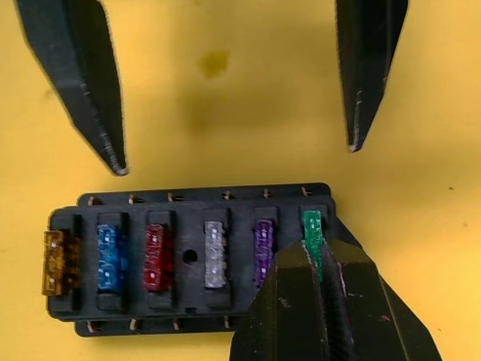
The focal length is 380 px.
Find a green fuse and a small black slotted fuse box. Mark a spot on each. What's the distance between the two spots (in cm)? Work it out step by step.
Green fuse: at (312, 218), depth ≈ 11.6 cm
Small black slotted fuse box: at (167, 260), depth ≈ 11.5 cm
Difference across the image ≈ 4.6 cm
Depth difference = 11.6 - 11.5 = 0.1 cm
Total distance = sqrt(difference across the image^2 + depth difference^2) = sqrt(4.6^2 + 0.1^2) = 4.6 cm
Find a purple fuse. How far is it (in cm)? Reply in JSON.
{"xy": [266, 242], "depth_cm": 11.4}
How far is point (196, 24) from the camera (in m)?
0.157
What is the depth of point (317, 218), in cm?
11.6
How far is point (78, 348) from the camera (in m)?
0.137
